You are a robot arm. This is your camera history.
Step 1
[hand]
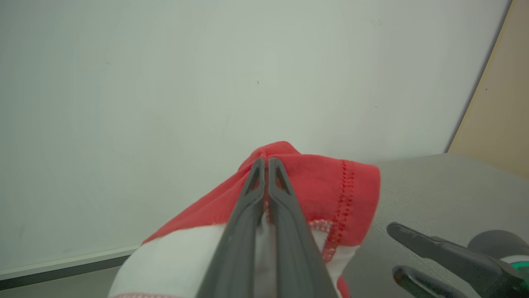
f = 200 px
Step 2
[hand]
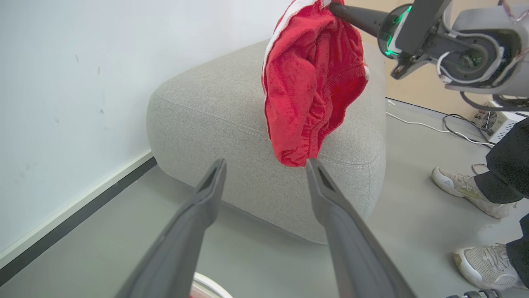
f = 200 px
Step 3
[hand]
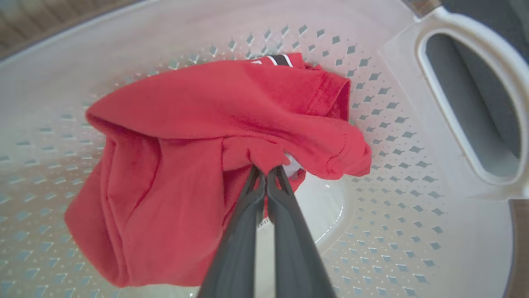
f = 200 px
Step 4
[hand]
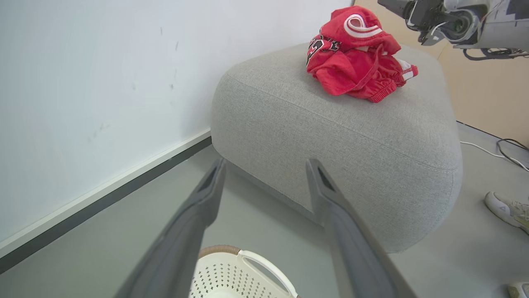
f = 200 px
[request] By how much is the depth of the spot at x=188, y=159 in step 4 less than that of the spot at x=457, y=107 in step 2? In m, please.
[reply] 0.557 meters
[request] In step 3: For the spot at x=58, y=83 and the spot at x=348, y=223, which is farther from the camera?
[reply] the spot at x=348, y=223
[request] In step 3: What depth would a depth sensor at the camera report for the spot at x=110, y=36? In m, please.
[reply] about 0.094 meters
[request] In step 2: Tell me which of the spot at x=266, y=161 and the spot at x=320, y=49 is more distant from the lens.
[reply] the spot at x=266, y=161
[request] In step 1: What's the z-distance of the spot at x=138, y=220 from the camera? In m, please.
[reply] about 0.602 meters
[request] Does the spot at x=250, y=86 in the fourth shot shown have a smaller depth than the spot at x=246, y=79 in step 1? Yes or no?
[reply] yes
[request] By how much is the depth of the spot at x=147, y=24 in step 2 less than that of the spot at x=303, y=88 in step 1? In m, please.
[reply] 0.160 meters
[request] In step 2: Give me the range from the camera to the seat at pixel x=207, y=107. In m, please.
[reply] about 0.409 meters
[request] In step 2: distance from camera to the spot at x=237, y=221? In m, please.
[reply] about 0.580 meters
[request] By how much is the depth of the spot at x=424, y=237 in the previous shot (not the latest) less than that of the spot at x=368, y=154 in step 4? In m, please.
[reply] 0.207 meters
